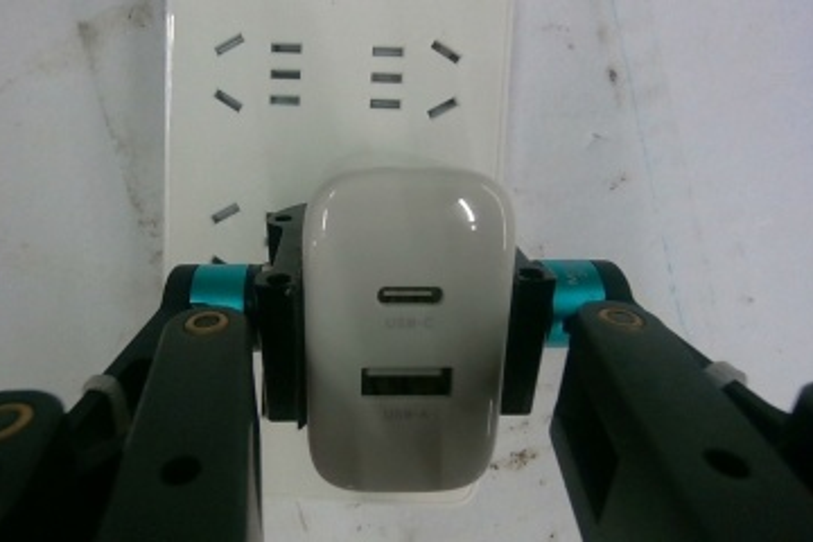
### How wide should I open the fingers to get around the white charger?
Roughly 3.3cm

### What's the end-to-end length of the white charger?
Roughly 5.6cm

### What's the camera depth reading for the white charger?
Roughly 7.9cm

